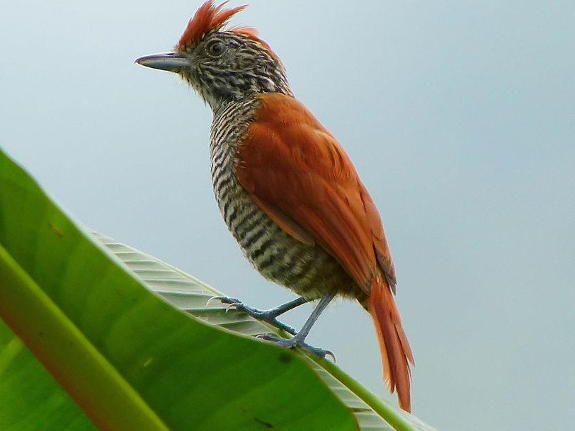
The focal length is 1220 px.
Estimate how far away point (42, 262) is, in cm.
28.2
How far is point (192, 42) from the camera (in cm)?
52.1
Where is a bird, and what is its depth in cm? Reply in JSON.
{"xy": [288, 188], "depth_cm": 42.2}
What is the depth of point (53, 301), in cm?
28.4
